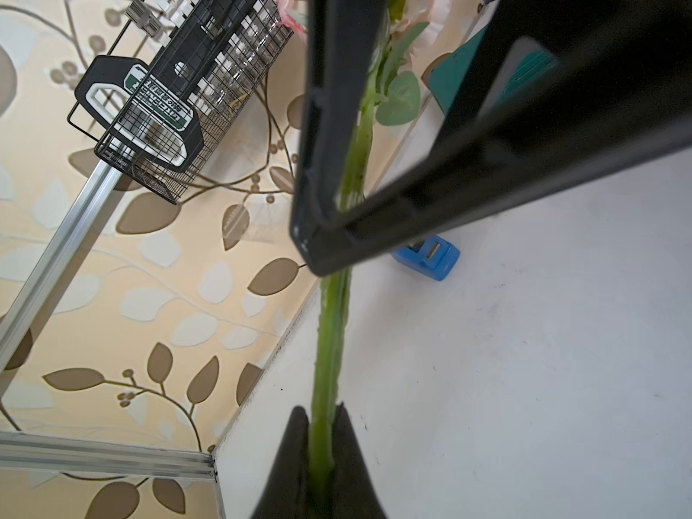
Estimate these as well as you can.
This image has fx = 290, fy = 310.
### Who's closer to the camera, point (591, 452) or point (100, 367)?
point (591, 452)

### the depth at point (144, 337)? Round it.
51 cm

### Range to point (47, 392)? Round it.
46 cm

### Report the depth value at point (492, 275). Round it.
40 cm

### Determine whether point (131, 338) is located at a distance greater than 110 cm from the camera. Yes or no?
no

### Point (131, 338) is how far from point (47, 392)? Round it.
15 cm

